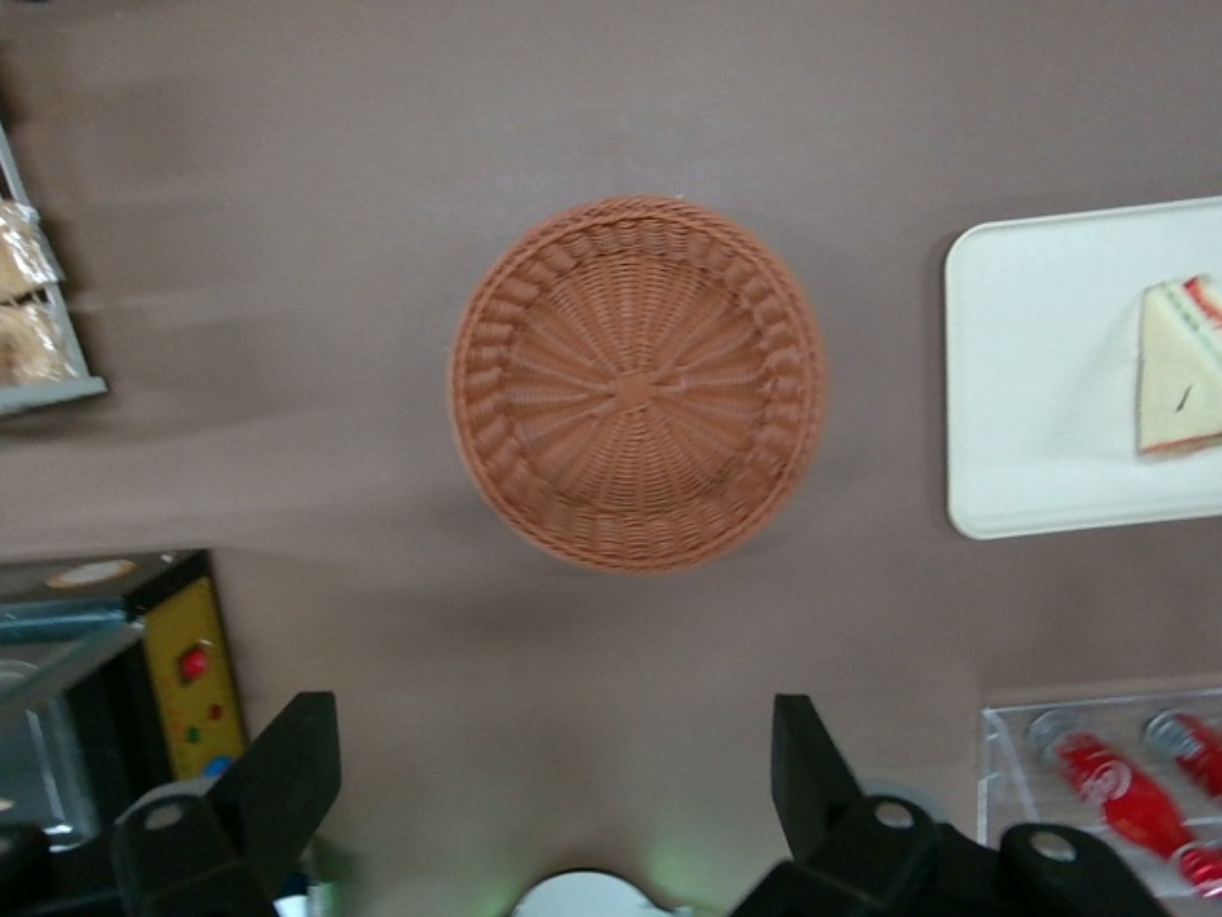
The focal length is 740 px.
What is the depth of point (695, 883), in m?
0.732
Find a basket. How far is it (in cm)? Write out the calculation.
Position in the image: (638, 358)
Opposite edges: (637, 197), (637, 572)
Size in the image = 572 - 197 = 375 px
Physical size: about 29.3 cm
Distance = focal length * physical size / size in the image = 740 * 29.3 / 375 = 57.8 cm
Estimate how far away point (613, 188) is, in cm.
59.6
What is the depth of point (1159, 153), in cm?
58.6
